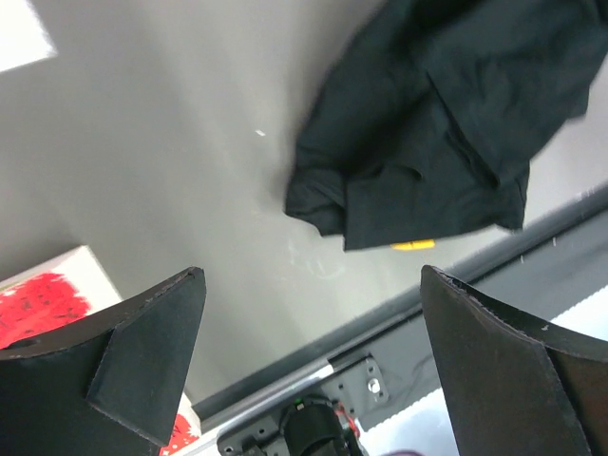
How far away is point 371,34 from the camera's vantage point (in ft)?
1.031

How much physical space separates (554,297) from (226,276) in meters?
0.439

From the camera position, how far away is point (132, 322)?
92 mm

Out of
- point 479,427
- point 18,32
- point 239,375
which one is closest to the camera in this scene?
point 479,427

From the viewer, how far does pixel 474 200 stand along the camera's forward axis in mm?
386

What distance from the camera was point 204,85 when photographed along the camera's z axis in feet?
1.029

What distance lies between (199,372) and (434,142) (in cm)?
33.1

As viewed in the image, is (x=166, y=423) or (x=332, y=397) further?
(x=332, y=397)

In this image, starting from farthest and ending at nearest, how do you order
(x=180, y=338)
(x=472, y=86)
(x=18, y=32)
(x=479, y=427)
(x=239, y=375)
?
(x=239, y=375) → (x=472, y=86) → (x=18, y=32) → (x=180, y=338) → (x=479, y=427)

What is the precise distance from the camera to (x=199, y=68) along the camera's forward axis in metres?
0.309

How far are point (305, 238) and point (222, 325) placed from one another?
12.1 cm

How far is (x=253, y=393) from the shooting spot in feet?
1.345

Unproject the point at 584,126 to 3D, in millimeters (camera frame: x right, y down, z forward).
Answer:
(338, -125, 449)

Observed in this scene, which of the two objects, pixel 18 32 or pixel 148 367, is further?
pixel 18 32

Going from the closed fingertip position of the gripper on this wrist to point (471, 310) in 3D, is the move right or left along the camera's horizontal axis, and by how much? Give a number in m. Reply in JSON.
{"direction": "right", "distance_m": 0.043}

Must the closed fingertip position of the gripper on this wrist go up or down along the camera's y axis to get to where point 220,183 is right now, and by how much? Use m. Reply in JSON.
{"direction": "up", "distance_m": 0.060}

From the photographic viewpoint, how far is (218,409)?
0.401 metres

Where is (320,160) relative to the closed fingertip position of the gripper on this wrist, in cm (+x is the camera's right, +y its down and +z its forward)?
(1.0, -8.2, 19.4)

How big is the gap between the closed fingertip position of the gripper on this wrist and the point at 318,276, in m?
0.245

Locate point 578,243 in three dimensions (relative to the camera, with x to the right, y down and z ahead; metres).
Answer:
(0.362, 0.020, 0.493)

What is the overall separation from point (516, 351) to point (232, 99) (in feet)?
0.992

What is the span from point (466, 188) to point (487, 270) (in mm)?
136

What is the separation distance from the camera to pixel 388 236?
1.161 ft

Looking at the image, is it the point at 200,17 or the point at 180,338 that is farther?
the point at 200,17

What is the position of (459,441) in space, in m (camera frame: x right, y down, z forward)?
(0.045, 0.064, 0.110)

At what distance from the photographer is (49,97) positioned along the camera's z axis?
284 millimetres

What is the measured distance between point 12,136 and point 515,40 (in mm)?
442
